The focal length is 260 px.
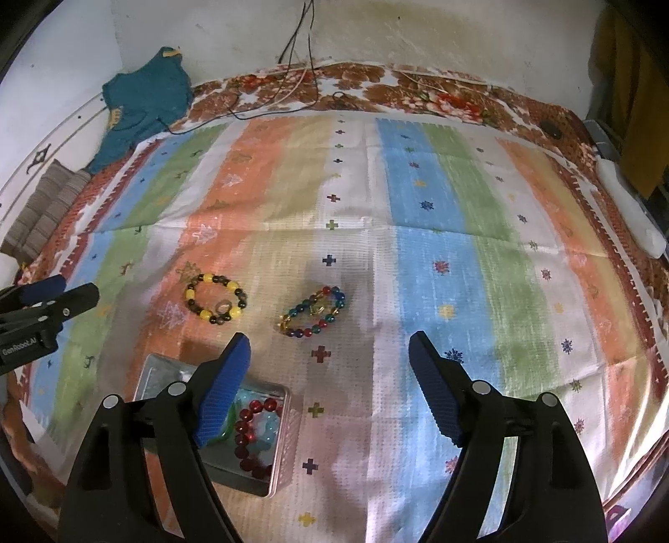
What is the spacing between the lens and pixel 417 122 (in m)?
0.55

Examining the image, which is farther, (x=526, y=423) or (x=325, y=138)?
(x=325, y=138)

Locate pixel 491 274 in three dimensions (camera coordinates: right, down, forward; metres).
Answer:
(0.213, 0.002, 0.299)

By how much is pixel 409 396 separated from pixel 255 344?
16.8 centimetres

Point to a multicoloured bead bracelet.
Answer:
(313,312)

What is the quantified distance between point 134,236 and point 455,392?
493mm

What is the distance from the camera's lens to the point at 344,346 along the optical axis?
0.841 feet

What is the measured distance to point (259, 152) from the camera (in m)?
0.47

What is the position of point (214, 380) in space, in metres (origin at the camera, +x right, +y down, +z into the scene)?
(-0.042, 0.038, 0.079)

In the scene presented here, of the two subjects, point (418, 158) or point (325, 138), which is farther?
point (325, 138)

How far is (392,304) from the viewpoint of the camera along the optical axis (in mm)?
280

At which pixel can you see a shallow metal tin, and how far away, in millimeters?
(276, 476), 137 millimeters

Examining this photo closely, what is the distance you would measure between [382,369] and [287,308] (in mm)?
124

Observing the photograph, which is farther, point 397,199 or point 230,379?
point 397,199

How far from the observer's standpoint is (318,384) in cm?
23.4

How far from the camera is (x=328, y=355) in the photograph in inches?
9.94

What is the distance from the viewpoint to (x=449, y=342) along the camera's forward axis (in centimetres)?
25.3

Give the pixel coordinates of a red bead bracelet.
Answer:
(251,435)

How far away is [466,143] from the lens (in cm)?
50.1

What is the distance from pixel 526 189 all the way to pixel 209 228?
60.8 cm
